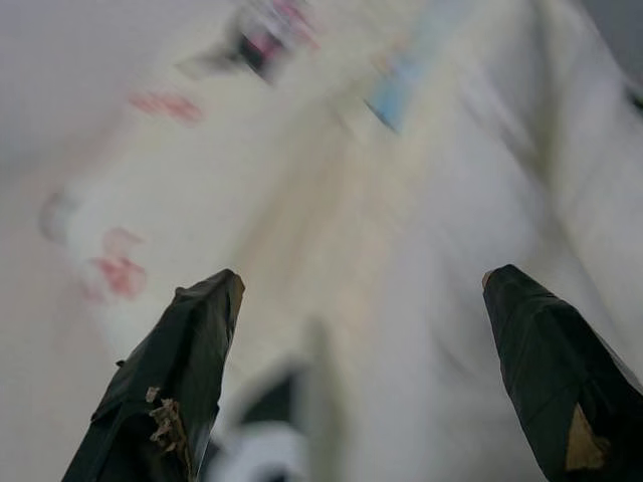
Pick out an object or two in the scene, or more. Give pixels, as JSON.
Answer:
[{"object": "duvet", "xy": [402, 201]}]

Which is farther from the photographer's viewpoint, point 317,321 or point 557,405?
point 317,321

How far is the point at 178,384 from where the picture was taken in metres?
0.069

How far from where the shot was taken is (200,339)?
0.261 ft

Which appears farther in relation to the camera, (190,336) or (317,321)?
(317,321)

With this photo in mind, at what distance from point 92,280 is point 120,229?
0.125ft

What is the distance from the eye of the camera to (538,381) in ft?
0.259

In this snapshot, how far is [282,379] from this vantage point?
156 mm

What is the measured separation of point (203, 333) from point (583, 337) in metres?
0.071

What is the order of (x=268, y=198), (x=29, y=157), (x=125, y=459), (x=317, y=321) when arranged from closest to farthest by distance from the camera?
(x=125, y=459)
(x=317, y=321)
(x=268, y=198)
(x=29, y=157)

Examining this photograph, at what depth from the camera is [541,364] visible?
78mm

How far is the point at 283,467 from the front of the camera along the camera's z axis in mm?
138

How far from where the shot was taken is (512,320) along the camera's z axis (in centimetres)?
9.1

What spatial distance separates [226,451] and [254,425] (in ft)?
0.047

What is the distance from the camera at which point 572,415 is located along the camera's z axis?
6.8cm

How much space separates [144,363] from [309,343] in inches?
4.33

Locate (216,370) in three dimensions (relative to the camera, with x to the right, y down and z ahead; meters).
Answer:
(-0.023, 0.030, 0.091)

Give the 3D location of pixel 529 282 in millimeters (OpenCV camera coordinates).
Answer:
(48, 11, 95)
